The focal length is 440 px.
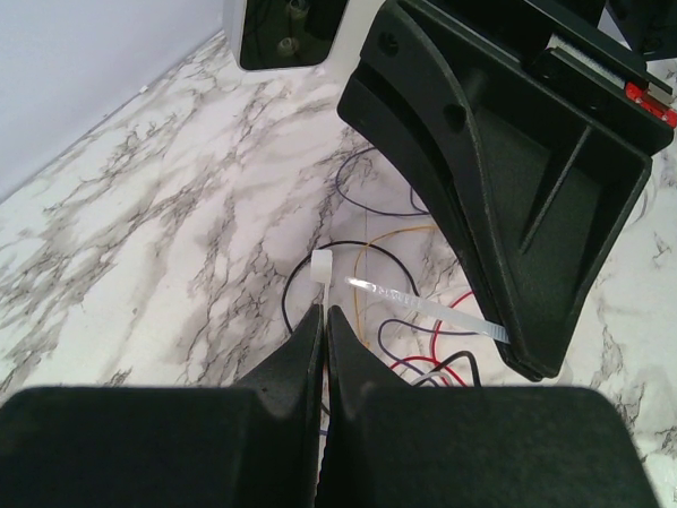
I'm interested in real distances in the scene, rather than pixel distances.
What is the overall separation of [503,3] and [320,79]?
44.7 centimetres

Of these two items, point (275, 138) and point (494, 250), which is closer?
point (494, 250)

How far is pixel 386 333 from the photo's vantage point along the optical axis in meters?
0.323

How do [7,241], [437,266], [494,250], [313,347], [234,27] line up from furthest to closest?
[7,241] → [437,266] → [234,27] → [494,250] → [313,347]

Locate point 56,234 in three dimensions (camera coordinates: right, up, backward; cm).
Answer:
(-29.8, 2.0, -46.0)

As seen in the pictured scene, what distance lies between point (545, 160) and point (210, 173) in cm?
39.4

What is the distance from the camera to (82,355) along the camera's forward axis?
0.355 metres

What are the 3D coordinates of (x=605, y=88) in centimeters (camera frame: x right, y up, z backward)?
(8.2, 5.1, -13.8)

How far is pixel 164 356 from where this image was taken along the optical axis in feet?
1.121

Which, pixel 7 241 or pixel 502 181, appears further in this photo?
pixel 7 241

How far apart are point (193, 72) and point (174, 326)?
1.428 ft

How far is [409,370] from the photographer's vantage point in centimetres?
30.3

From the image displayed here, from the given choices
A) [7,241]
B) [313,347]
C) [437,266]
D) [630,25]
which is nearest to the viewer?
[313,347]

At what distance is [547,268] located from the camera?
5.34 inches

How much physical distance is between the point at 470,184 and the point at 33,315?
414mm

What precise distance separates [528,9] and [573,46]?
19 millimetres

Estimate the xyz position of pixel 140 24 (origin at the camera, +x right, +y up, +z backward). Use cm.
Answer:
(-29.0, 33.7, -64.4)

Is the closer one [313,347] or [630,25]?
[313,347]

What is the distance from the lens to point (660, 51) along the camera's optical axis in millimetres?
191

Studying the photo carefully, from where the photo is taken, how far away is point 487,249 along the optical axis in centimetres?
13.5

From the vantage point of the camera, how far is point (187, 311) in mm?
366

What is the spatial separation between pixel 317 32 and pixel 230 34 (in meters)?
0.035

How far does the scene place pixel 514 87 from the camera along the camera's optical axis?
0.144m
